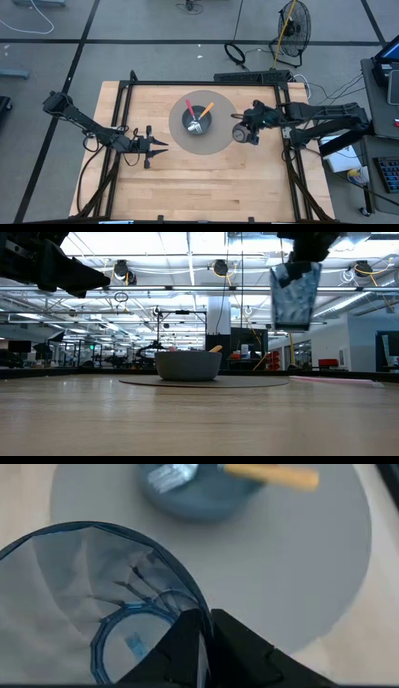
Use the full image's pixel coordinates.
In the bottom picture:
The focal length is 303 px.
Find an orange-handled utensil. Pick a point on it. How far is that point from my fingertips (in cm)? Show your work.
Where the fingertips would meet: at (201, 621), depth ~ 10.9 cm
Orange-handled utensil: at (267, 473), depth ~ 30.1 cm
Forward = object depth - fingertip depth = 30.1 - 10.9 = 19.2 cm
Right of the fingertips ~ 8.5 cm
Down from the fingertips ~ -11.6 cm
Straight-line distance = sqrt(forward**2 + right**2 + down**2) = sqrt(19.2**2 + 8.5**2 + (-11.6)**2) = 24.0 cm
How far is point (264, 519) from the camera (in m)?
0.352
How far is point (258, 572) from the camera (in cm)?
33.1
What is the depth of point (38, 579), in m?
0.132
